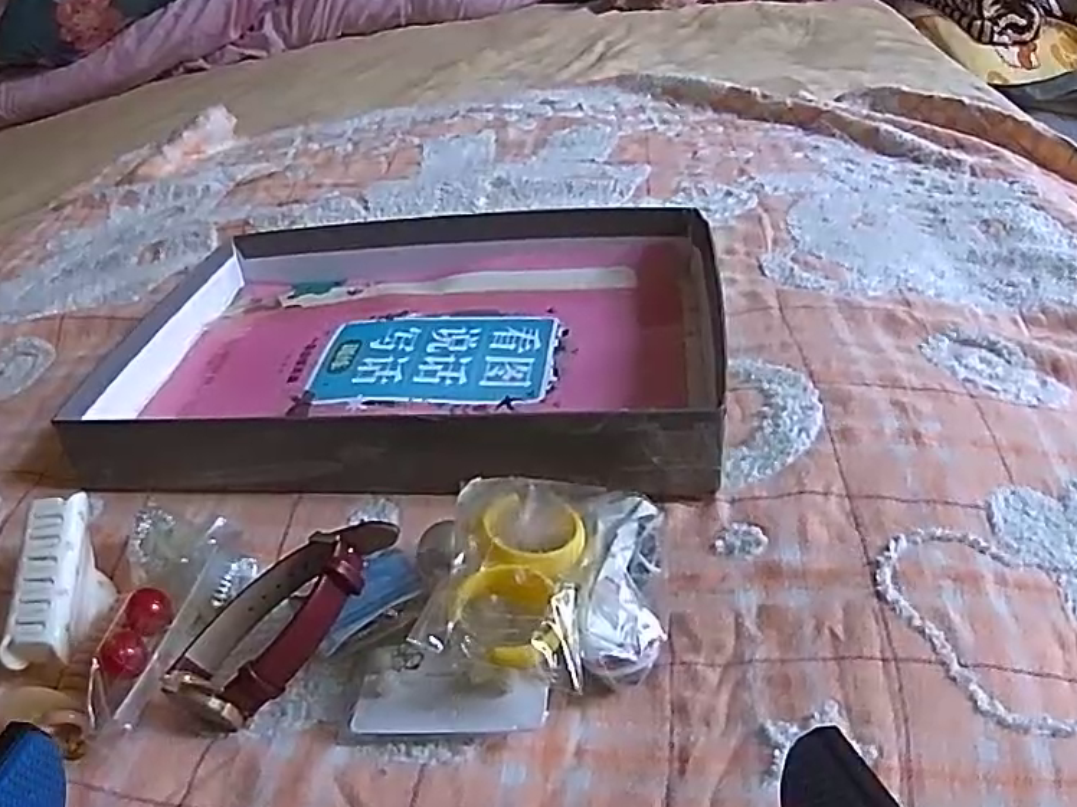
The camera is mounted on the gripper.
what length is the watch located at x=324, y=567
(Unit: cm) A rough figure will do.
9 centimetres
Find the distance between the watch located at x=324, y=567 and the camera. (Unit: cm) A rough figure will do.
29 centimetres
